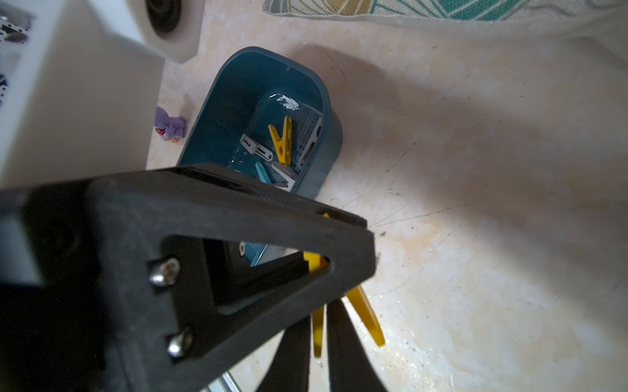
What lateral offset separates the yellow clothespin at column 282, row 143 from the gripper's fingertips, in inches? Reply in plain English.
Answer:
Lining my fingers up with the yellow clothespin at column 282, row 143 takes a sideways move of 1.8 in to the left.
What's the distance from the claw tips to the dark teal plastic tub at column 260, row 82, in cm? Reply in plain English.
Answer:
Right now, the dark teal plastic tub at column 260, row 82 is 26.2 cm from the gripper tips.
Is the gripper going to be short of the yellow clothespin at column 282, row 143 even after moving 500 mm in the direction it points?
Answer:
no
